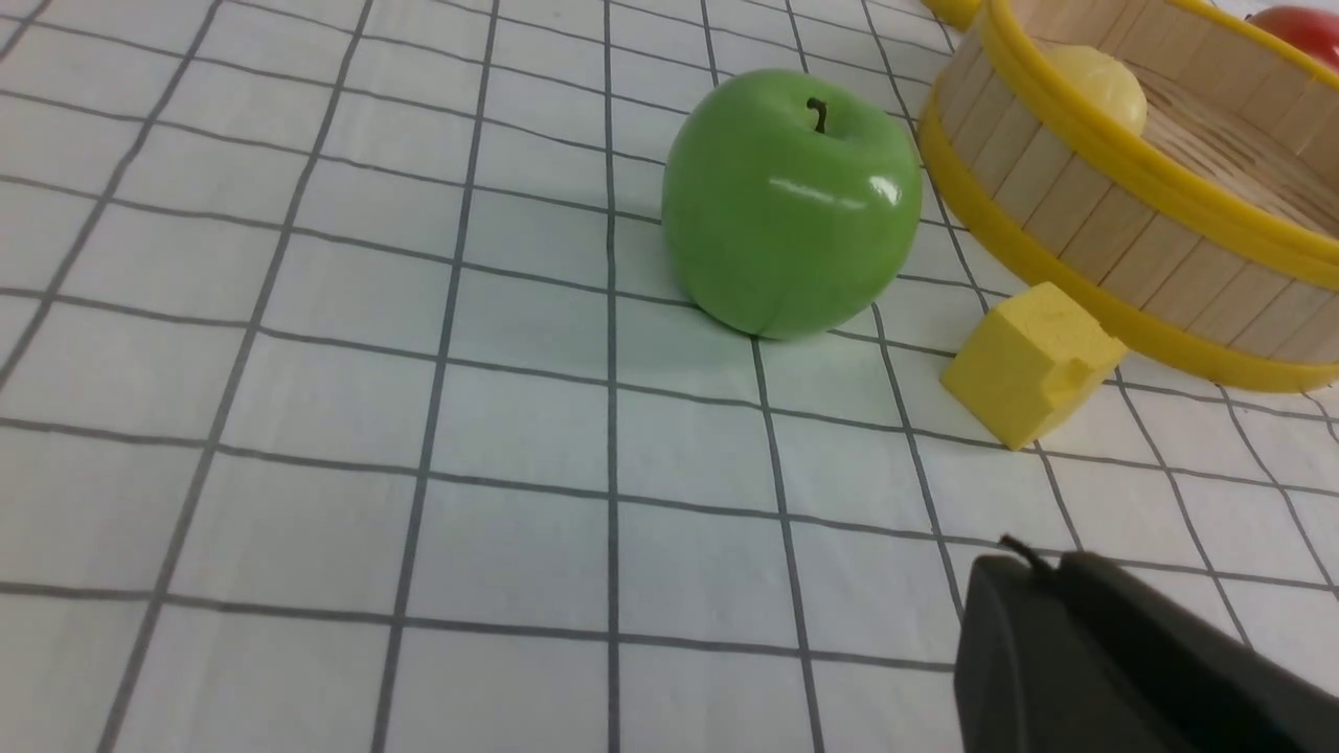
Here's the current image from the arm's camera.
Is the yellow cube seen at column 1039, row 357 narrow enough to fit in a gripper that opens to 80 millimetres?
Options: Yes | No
Yes

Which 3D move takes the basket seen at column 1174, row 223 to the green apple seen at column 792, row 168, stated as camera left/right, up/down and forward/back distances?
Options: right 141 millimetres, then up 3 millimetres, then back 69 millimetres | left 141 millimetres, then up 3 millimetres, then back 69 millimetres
left 141 millimetres, then up 3 millimetres, then back 69 millimetres

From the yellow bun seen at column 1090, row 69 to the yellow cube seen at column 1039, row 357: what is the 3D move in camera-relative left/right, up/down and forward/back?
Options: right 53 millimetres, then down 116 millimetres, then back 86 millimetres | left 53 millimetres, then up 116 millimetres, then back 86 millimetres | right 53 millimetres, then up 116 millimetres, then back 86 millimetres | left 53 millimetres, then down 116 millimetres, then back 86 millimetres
left 53 millimetres, then down 116 millimetres, then back 86 millimetres

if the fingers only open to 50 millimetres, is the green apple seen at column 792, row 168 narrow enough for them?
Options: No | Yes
No

